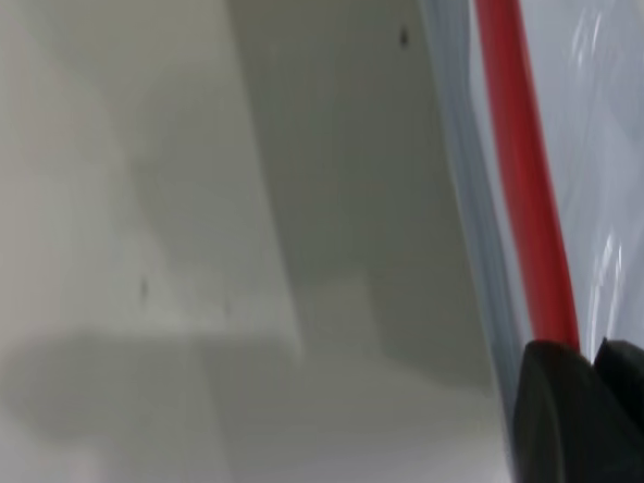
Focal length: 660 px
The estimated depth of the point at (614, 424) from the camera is 97 mm.
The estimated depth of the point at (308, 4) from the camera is 260 mm.
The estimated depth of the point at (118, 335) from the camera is 221 mm.
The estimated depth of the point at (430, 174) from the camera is 262 mm.
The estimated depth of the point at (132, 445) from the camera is 217 mm.
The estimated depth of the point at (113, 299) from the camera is 223 mm.
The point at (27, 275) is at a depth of 217 mm.
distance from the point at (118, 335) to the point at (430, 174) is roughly 131 mm
